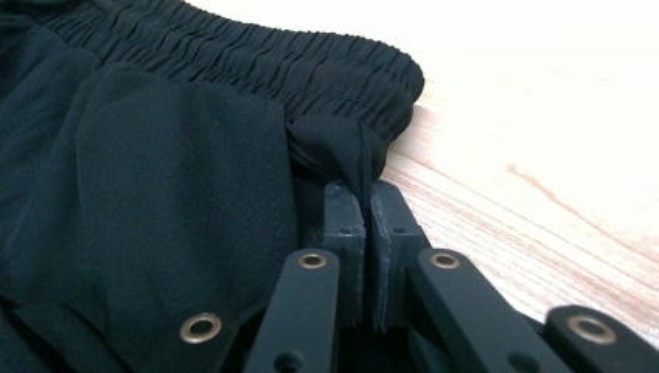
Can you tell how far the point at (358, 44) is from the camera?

Somewhere near 15.9 cm.

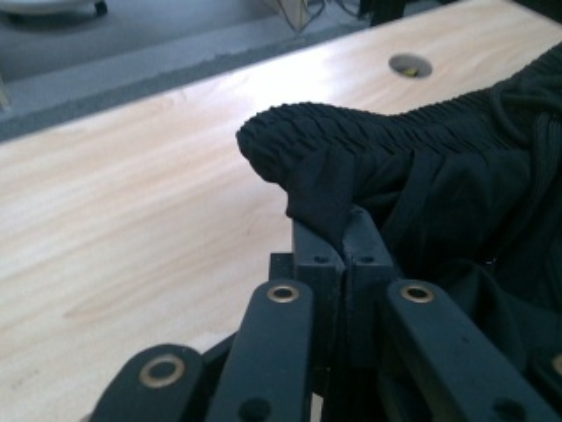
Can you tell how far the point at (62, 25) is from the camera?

Somewhere near 154.8 cm.

